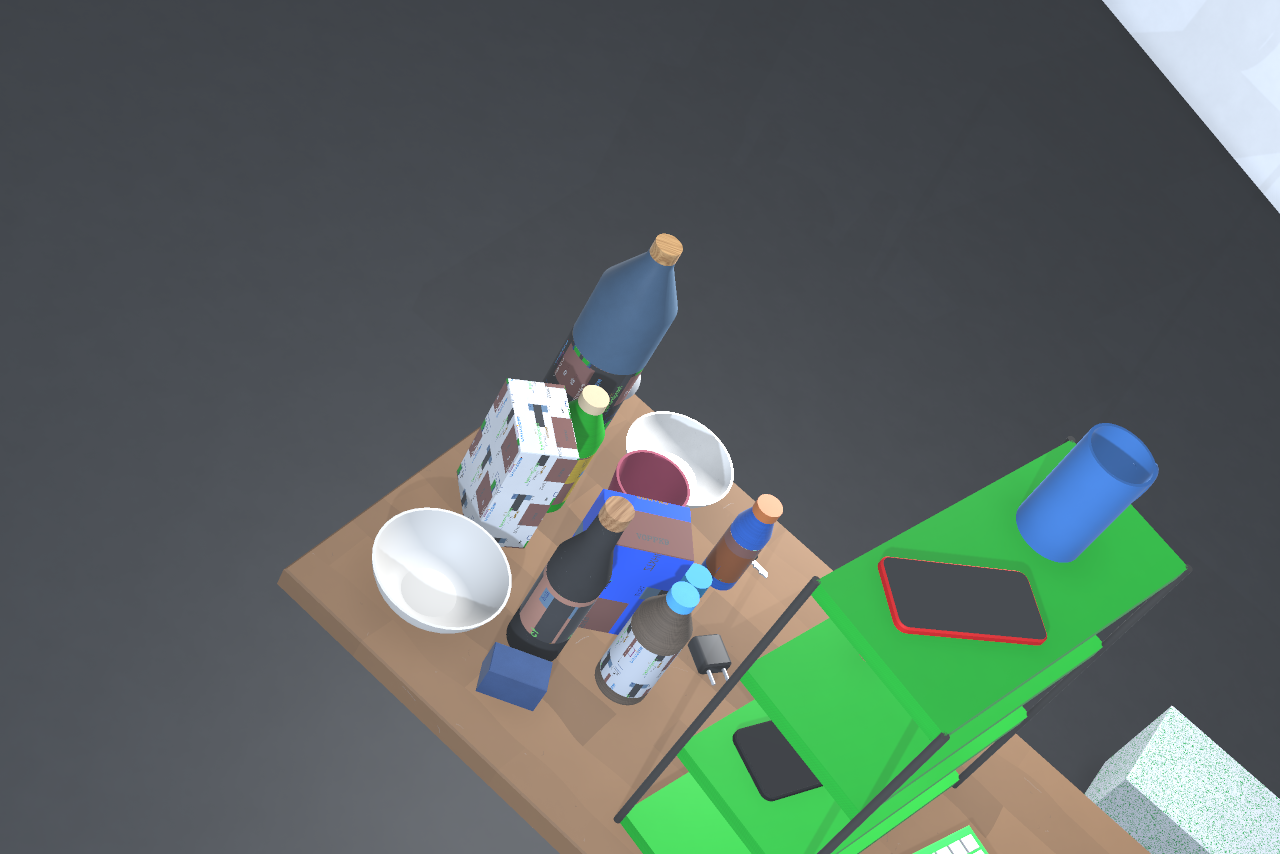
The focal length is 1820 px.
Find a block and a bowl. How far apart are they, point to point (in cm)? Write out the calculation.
Block: at (514, 676), depth: about 177.4 cm
Bowl: at (440, 570), depth: about 186.5 cm
Gap across the image: about 12.6 cm
Depth gap = 186.5 - 177.4 = 9.1 cm
Total distance = sqrt(gap across the image^2 + depth gap^2) = sqrt(12.6^2 + 9.1^2) = 15.5 cm
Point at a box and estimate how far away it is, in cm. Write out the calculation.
Pixel: (518, 461)
Opposite edges: (484, 527), (560, 385)
Apparent size = sqrt((560 - 484)^2 + (527 - 385)^2) = 161 px
Real size: about 16.6 cm
Depth = focal length * real size / apparent size = 1820 * 16.6 / 161 = 187.7 cm
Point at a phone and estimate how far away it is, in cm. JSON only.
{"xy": [961, 601], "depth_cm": 151.4}
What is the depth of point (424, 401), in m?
3.07
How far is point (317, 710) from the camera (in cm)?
261.7
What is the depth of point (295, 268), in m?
3.14
